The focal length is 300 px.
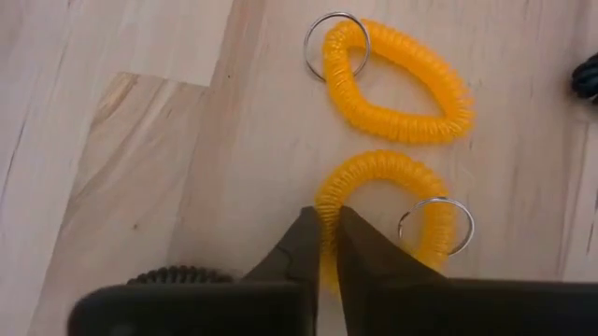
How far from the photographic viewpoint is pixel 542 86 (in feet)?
0.30

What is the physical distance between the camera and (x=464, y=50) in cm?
9.4

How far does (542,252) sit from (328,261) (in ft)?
0.20

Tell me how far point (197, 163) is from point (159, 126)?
0.061ft

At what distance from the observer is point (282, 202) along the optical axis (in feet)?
0.32

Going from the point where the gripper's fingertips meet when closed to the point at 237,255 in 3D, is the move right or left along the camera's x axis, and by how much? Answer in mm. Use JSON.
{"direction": "left", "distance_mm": 29}

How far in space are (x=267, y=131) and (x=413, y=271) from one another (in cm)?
5.9

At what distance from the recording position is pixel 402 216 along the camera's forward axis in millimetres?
96

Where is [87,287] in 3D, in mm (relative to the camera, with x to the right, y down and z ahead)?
(-70, 39, 101)

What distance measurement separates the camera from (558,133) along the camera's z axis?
0.09 m

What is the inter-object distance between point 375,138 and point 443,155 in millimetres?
21

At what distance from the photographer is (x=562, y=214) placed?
0.09 metres

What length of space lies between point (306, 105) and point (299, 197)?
0.097 ft

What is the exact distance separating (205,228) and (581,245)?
0.11 metres

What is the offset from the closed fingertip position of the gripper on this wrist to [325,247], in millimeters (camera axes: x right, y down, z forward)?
(-1, 5, -16)

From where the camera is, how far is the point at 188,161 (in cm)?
10.0

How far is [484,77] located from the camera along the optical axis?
93mm

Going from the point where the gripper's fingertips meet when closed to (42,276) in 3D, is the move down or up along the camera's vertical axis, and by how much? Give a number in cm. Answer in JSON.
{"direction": "down", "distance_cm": 1.8}

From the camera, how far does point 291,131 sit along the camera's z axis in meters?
0.10

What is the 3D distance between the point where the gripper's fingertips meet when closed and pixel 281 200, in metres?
0.02

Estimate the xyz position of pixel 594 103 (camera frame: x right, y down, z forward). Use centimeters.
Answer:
(8.9, -2.0, 8.9)

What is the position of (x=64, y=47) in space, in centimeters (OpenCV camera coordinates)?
(-8.2, -4.4, 10.7)
